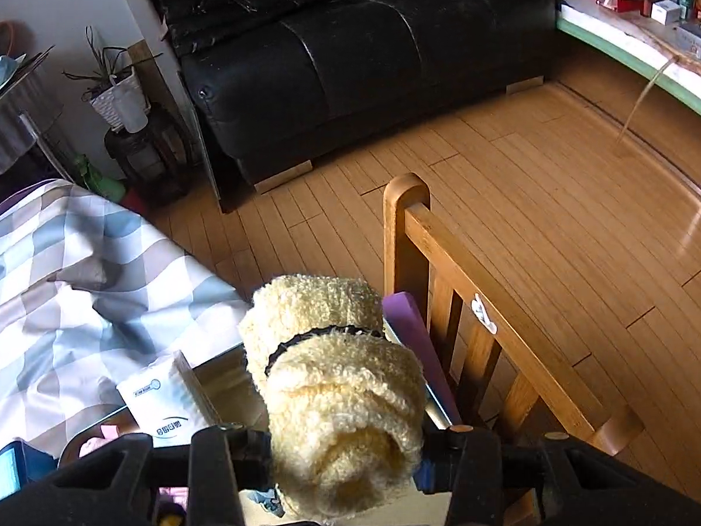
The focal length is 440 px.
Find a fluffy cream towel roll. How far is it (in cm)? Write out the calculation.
Pixel: (336, 385)
Endpoints: (266, 408), (422, 369)
Span in the image = √((422 - 266)² + (408 - 369)²) = 161 px
Actual span ≈ 4.2 cm
Distance from the camera = focal length · actual span / span in the image = 440 · 4.2 / 161 = 11.5 cm
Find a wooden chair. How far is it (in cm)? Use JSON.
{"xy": [483, 297], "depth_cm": 25.9}
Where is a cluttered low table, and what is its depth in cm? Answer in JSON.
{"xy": [688, 69], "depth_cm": 66.7}
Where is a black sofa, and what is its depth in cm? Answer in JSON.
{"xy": [366, 45], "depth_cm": 86.8}
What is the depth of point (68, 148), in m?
0.951
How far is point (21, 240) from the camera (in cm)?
54.2
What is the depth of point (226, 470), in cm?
7.5
